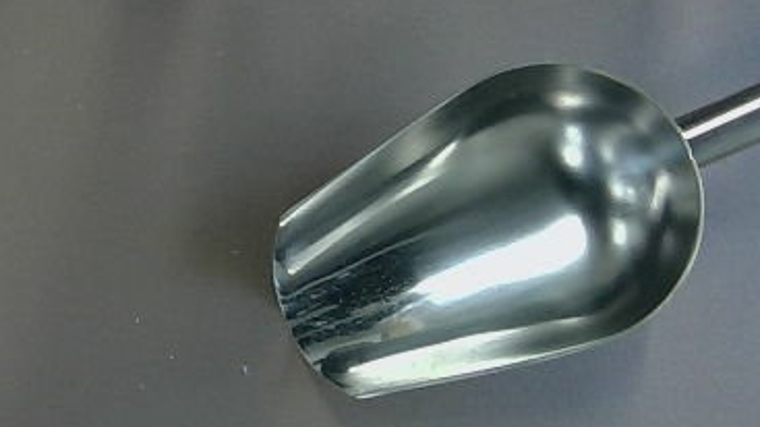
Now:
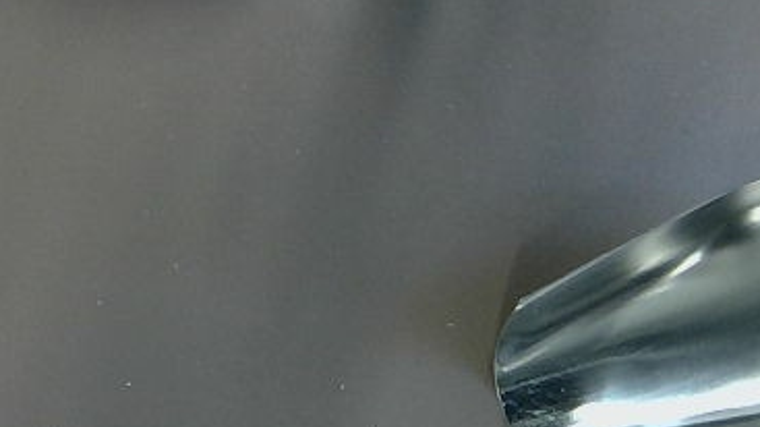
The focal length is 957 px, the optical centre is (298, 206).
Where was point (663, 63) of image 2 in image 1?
out of view
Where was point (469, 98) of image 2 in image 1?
[236, 43]
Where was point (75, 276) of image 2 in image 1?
out of view
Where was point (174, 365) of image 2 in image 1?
out of view
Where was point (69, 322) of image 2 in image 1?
out of view
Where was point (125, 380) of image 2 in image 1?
out of view
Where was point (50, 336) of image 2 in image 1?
out of view
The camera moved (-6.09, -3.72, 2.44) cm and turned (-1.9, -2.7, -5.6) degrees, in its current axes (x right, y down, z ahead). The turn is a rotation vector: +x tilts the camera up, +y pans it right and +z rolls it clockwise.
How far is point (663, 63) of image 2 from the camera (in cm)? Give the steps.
Same point in image 1: out of view, so can't triangulate
Estimated depth ≈ 34.1 cm
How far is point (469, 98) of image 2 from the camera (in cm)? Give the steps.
Same point in image 1: (236, 43)
Lens distortion: small
Corrected for the turn = (236, 43) rotated by (1.9, 2.7, 5.6) degrees = (299, 7)
Shift in x = 299 - 469 = -170 px
Pixels from centre = 299 - 298 = 1 px
Depth = (focal length × move right - pixels from centre × move ahead) / shift = (957 × (-6.09) - 1 × 2.44) / (-170) = (-5828.13 - 2.44) / (-170) = -5830.57 / (-170) = 34.3 cm
